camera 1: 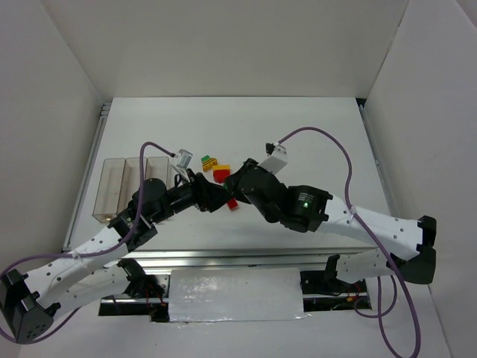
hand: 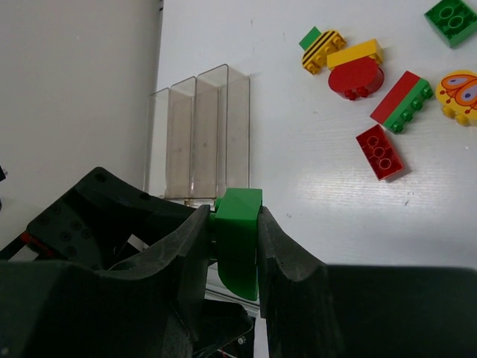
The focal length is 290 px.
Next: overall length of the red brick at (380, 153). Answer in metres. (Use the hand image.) About 0.062 m
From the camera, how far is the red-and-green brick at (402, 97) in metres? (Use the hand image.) About 0.332 m
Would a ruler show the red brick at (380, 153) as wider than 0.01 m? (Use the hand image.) Yes
